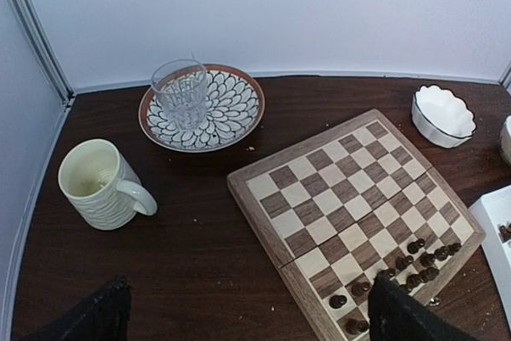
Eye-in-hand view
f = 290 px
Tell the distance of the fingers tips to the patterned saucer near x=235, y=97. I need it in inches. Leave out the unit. 16.8
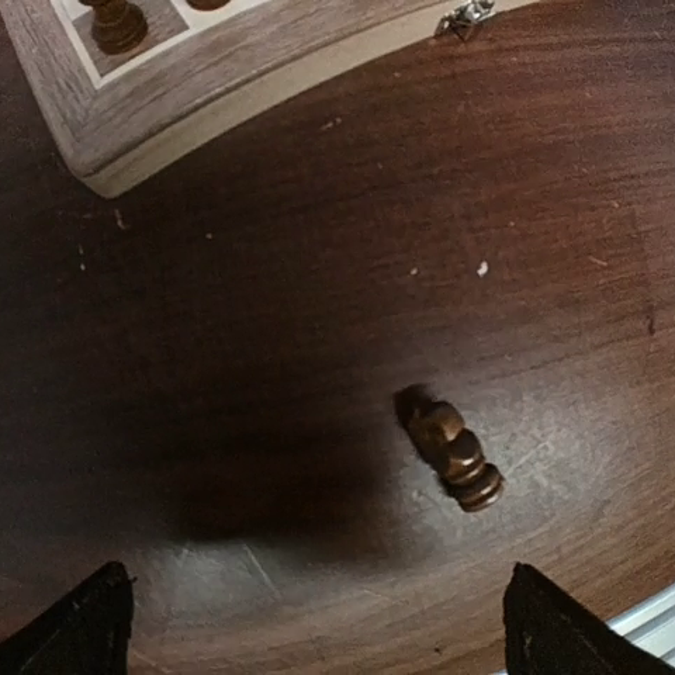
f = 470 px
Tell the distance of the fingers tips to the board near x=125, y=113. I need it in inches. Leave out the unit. 5.3
